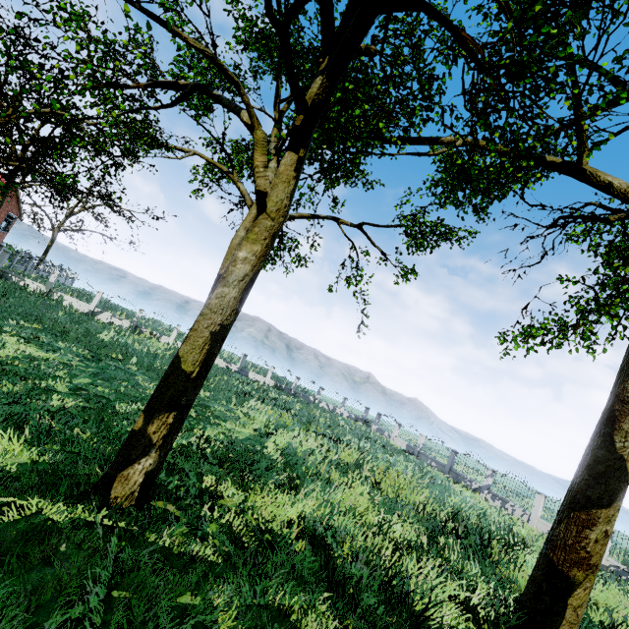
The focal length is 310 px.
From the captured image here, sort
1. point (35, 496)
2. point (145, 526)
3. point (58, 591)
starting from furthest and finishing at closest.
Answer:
1. point (145, 526)
2. point (35, 496)
3. point (58, 591)

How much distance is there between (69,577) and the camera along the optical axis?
11.7 feet

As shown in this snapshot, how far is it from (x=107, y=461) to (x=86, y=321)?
2034 centimetres

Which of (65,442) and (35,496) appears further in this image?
(65,442)

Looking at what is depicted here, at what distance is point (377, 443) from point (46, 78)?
26.8m

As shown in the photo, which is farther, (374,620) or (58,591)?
(374,620)

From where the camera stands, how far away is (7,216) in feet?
131

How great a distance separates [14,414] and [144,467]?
3226mm

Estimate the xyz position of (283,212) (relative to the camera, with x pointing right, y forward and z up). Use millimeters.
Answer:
(-682, 6926, 2240)

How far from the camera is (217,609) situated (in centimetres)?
387

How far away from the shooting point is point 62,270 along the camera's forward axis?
141ft

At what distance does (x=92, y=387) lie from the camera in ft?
32.4

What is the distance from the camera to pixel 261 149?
7.43 meters

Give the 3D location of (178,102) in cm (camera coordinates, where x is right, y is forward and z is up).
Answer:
(-408, 943, 635)

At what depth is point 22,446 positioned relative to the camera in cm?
531

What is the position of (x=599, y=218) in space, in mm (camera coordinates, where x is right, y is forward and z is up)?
(8856, 9789, 2983)

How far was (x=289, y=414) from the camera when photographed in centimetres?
1872

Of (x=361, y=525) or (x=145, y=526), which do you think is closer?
(x=145, y=526)

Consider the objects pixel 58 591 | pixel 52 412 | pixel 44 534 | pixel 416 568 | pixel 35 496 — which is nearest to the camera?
pixel 58 591

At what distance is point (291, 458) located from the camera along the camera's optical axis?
10547 millimetres

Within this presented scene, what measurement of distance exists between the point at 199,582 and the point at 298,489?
4.65 meters

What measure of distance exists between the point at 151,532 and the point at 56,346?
37.4 feet

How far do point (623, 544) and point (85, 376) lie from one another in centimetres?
5795
